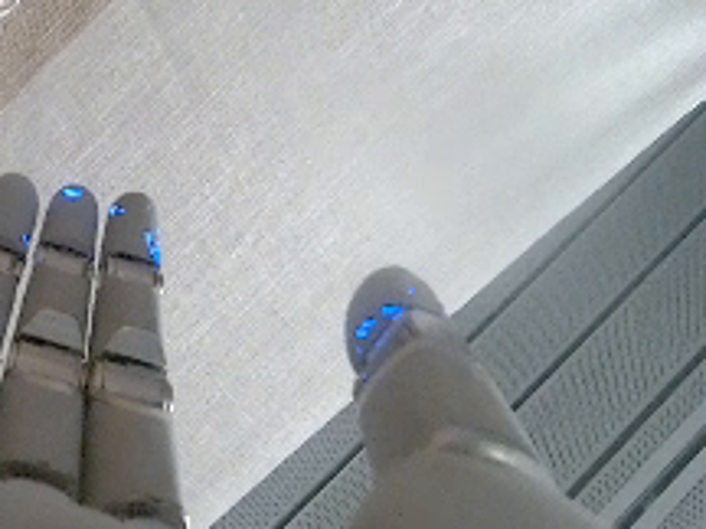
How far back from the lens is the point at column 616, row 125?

97.6 centimeters

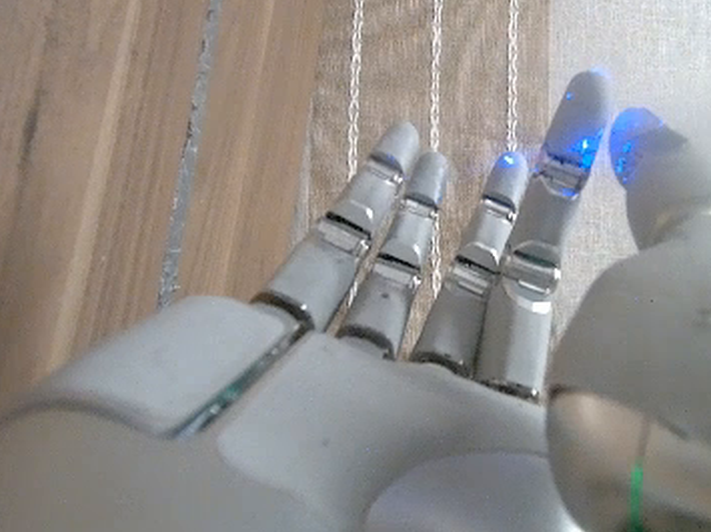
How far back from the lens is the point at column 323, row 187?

59.8 centimeters

